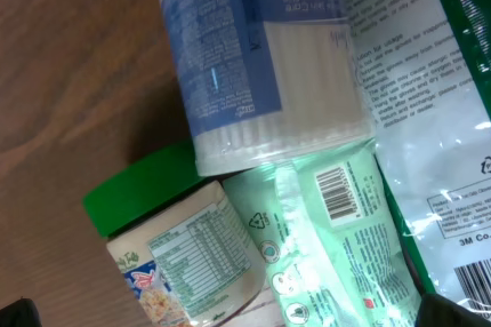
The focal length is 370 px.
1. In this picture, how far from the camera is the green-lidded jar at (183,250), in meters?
0.165 m
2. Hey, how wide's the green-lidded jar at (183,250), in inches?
2.4 in
